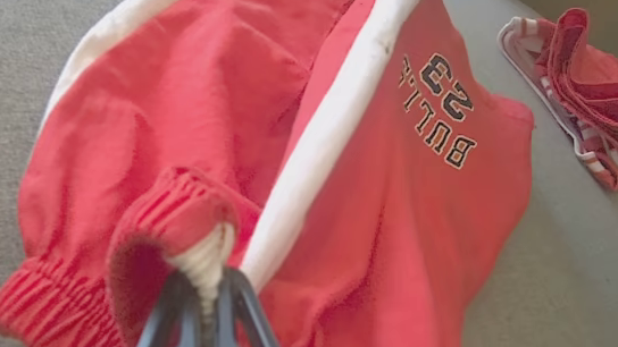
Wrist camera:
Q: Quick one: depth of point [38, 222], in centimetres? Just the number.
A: 13.6
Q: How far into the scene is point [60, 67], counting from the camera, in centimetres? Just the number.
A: 18.8
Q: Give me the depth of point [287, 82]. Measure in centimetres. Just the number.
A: 22.2
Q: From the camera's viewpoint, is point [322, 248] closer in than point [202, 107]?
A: yes
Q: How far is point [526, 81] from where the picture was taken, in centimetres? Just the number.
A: 46.9
